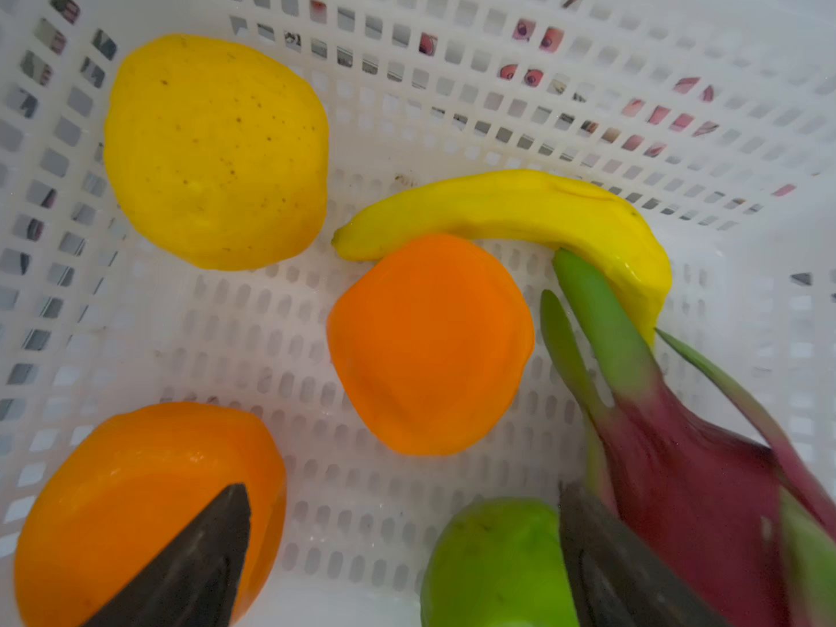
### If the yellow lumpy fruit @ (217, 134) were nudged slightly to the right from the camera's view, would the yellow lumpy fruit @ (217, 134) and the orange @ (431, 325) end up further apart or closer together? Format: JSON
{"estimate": "closer together"}

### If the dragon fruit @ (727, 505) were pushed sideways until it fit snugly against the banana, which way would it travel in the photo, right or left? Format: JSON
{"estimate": "left"}

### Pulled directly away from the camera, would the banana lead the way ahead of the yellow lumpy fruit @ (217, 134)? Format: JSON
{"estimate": "yes"}

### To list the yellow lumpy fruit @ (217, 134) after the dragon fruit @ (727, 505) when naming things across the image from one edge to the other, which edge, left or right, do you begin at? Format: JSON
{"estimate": "right"}

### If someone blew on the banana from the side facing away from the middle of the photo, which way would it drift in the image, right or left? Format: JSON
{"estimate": "left"}

